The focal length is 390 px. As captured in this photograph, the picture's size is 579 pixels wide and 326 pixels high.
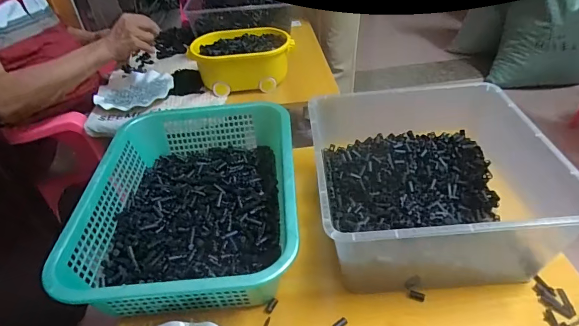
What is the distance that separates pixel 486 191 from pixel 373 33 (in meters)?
2.26

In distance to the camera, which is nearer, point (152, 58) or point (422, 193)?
point (422, 193)

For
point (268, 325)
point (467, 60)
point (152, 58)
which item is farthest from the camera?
point (467, 60)

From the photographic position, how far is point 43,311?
3.223 feet

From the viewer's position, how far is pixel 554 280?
19.28 inches

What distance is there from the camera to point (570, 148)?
1504mm

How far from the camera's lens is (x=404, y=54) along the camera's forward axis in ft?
8.60

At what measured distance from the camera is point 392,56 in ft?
8.76

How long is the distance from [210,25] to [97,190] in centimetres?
75.8

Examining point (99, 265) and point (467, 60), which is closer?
point (99, 265)

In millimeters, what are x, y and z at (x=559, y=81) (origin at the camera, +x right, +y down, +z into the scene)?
(1203, -364, 1724)

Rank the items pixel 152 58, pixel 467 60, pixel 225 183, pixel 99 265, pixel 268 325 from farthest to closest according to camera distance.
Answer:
pixel 467 60 → pixel 152 58 → pixel 225 183 → pixel 99 265 → pixel 268 325

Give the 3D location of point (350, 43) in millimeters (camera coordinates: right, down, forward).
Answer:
(203, -400, 1298)

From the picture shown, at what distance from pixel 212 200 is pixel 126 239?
12.8 cm

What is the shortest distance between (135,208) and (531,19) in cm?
178.2

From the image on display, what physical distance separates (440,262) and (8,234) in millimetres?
959

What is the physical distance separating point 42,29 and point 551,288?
1.27 m

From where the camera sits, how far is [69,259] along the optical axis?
1.573ft

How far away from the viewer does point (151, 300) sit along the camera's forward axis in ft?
1.52

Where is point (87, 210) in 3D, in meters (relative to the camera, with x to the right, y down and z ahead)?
(-0.277, 0.065, 0.531)

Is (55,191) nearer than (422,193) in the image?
No

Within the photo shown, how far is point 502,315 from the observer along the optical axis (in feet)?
1.52

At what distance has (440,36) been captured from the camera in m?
2.43
